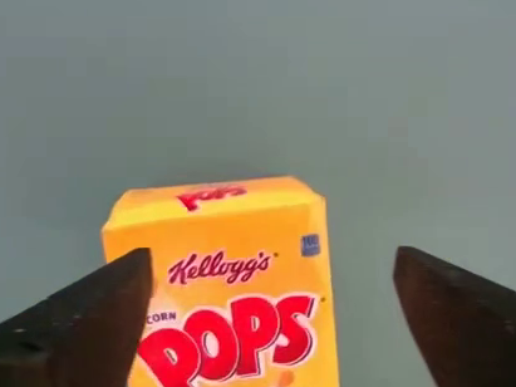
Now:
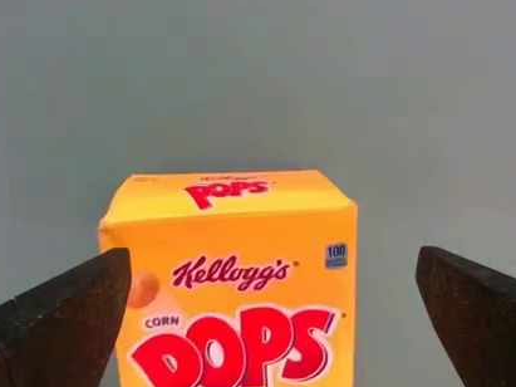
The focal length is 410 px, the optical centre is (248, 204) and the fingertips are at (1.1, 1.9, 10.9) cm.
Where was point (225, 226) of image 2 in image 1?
[211, 225]
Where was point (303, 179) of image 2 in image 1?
[278, 182]
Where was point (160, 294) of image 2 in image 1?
[158, 292]
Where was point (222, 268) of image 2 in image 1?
[212, 263]
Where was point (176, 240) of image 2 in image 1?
[169, 240]
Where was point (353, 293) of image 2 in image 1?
[329, 278]
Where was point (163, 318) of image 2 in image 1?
[162, 314]
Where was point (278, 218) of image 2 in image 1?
[257, 215]
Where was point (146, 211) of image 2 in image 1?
[142, 216]
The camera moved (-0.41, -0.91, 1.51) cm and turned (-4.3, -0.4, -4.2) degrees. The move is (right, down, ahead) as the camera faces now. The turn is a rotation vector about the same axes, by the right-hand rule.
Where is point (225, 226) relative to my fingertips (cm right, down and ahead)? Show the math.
Match in image 1: (211, 225)
Lens distortion: small
With the camera's turn undone = (211, 225) rotated by (4.3, 0.4, 4.2) degrees = (214, 192)
Disparity in y = 192 - 226 = -34 px
Pixels from centre = 192 - 204 = -12 px
Depth = (focal length * move down - pixels from centre * move ahead) / disparity = (410 * (-0.91) - (-12) * 1.51) / (-34) = (-373.1 - (-18.12)) / (-34) = -354.98 / (-34) = 10.4 cm
Right of the camera = (x - centre x) * depth / focal length = (225 - 248) * 10.4 / 410 = -0.6 cm
Down from the camera = (y - centre y) * depth / focal length = (226 - 204) * 10.4 / 410 = 0.6 cm
Offset = (right, down, depth) - fingertips = (-0.6, 0.6, 10.4) - (1.1, 1.9, 10.9) = (-1.7, -1.3, -0.5) cm
Would closing now pinch that exact spot? maybe
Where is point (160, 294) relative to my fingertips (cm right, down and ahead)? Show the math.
Match in image 1: (158, 292)
Lens distortion: small
With the camera's turn undone = (158, 292) rotated by (4.3, 0.4, 4.2) degrees = (157, 254)
Disparity in y = 254 - 294 = -40 px
Pixels from centre = 254 - 204 = 50 px
Depth = (focal length * move down - pixels from centre * move ahead) / disparity = (410 * (-0.91) - 50 * 1.51) / (-40) = (-373.1 - 75.5) / (-40) = -448.6 / (-40) = 11.2 cm
Right of the camera = (x - centre x) * depth / focal length = (160 - 248) * 11.2 / 410 = -2.4 cm
Down from the camera = (y - centre y) * depth / focal length = (294 - 204) * 11.2 / 410 = 2.5 cm
Offset = (right, down, depth) - fingertips = (-2.4, 2.5, 11.2) - (1.1, 1.9, 10.9) = (-3.5, 0.6, 0.3) cm
Would closing now pinch that exact spot? maybe
